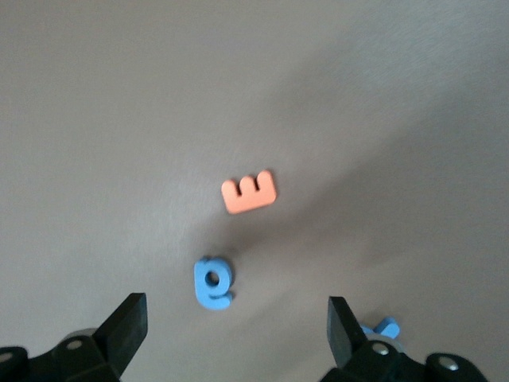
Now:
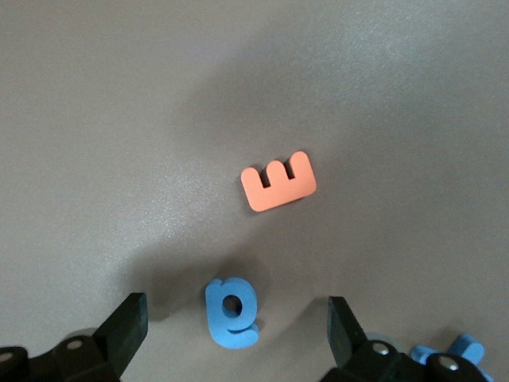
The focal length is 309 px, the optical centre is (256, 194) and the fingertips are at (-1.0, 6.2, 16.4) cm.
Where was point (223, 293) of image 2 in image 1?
[207, 269]
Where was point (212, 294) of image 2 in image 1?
[199, 269]
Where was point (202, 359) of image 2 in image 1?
[190, 315]
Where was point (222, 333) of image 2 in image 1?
[204, 298]
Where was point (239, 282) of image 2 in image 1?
[219, 262]
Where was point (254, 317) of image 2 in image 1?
[228, 288]
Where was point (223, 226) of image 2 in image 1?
[209, 222]
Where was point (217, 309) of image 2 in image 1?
[202, 281]
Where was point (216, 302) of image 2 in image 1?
[201, 275]
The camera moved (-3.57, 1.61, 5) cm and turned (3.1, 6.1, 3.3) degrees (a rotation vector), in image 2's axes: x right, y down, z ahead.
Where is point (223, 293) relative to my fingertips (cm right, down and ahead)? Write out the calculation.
Match in image 1: (207, 269)
Lens distortion: small
Corrected for the turn = (207, 269) rotated by (-3.1, -6.1, -3.3) degrees = (177, 293)
Disparity in x = 177 − 223 = -46 px
Pixels from centre = 177 − 256 = -79 px
Depth = (focal length × move right − pixels from centre × move ahead) / disparity = (309 × (-3.57) − (-79) × 5) / (-46) = (-1103.13 − (-395)) / (-46) = -708.13 / (-46) = 15.4 cm
Right of the camera = (x − centre x) × depth / focal length = (223 − 256) × 15.4 / 309 = -1.6 cm
Down from the camera = (y − centre y) × depth / focal length = (293 − 194) × 15.4 / 309 = 4.9 cm
Offset = (right, down, depth) − fingertips = (-1.6, 4.9, 15.4) − (-1.0, 6.2, 16.4) = (-0.6, -1.3, -1.0) cm
Between the fingers? maybe
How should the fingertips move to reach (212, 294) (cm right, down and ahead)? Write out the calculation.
Match in image 1: (199, 269)
Lens distortion: small
Corrected for the turn = (199, 269) rotated by (-3.1, -6.1, -3.3) degrees = (168, 293)
Disparity in x = 168 − 212 = -44 px
Pixels from centre = 168 − 256 = -88 px
Depth = (focal length × move right − pixels from centre × move ahead) / disparity = (309 × (-3.57) − (-88) × 5) / (-44) = (-1103.13 − (-440)) / (-44) = -663.13 / (-44) = 15.1 cm
Right of the camera = (x − centre x) × depth / focal length = (212 − 256) × 15.1 / 309 = -2.2 cm
Down from the camera = (y − centre y) × depth / focal length = (294 − 194) × 15.1 / 309 = 4.9 cm
Offset = (right, down, depth) − fingertips = (-2.2, 4.9, 15.1) − (-1.0, 6.2, 16.4) = (-1.2, -1.3, -1.3) cm
Between the fingers? maybe
